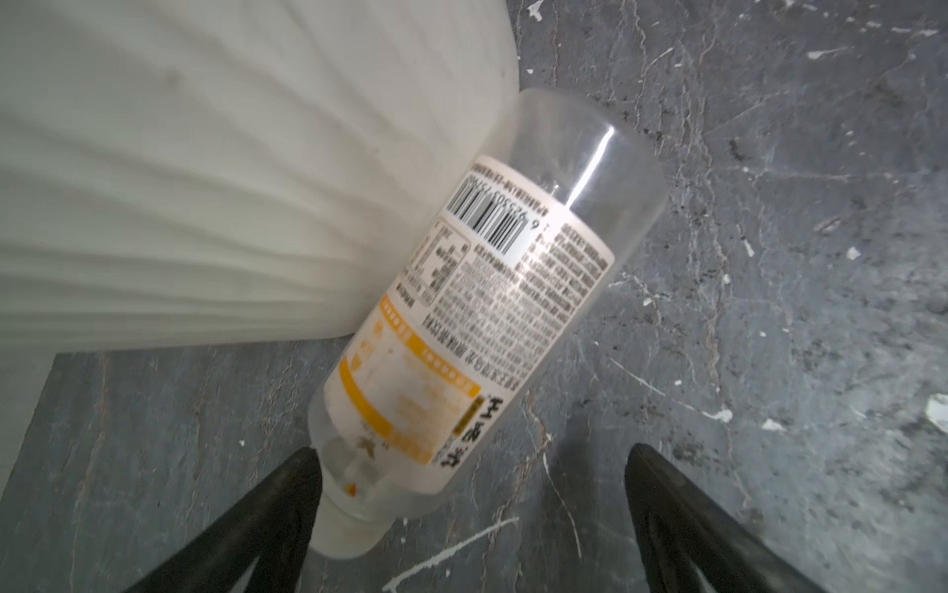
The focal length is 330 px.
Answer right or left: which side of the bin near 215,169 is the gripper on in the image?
right
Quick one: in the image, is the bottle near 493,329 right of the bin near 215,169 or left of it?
right
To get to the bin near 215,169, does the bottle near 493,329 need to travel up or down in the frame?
up
